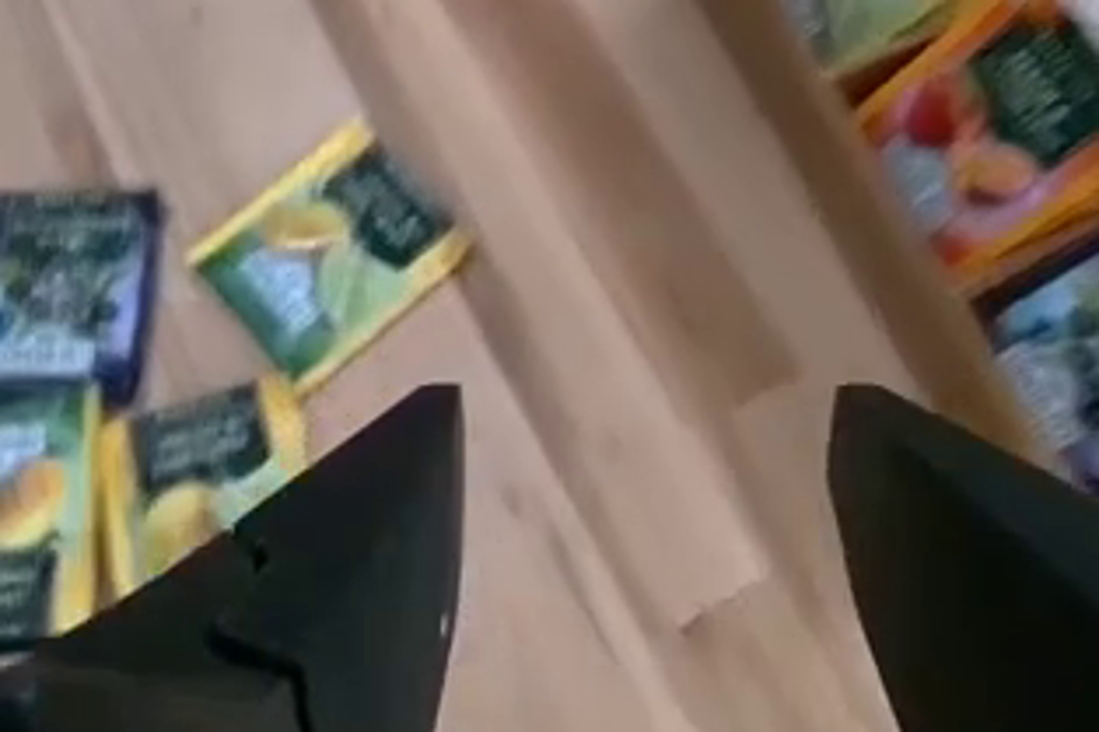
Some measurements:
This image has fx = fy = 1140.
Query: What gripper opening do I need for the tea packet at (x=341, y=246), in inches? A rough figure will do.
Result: 3
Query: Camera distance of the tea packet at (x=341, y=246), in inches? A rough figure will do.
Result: 15
